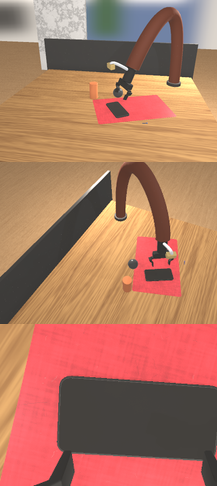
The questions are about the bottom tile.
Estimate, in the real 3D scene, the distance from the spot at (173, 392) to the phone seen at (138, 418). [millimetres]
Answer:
around 40 mm
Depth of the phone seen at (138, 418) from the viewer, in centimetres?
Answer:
around 22.0 cm
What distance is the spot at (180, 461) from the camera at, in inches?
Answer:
around 9.1 in
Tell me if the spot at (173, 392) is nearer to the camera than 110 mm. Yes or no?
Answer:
no
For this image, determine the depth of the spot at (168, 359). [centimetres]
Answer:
around 22.0 cm
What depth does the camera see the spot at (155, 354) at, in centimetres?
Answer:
around 22.0 cm
